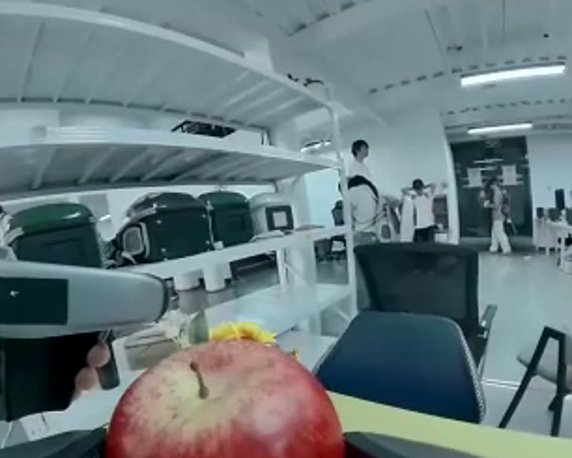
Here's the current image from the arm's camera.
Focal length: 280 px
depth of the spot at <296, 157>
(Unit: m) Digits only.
1.52
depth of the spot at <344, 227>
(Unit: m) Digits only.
1.97
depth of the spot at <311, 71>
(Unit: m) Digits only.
3.10
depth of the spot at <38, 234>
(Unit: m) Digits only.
0.62
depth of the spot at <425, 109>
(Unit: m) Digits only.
4.89
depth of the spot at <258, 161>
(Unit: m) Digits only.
1.48
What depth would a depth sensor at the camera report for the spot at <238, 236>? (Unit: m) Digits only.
1.29
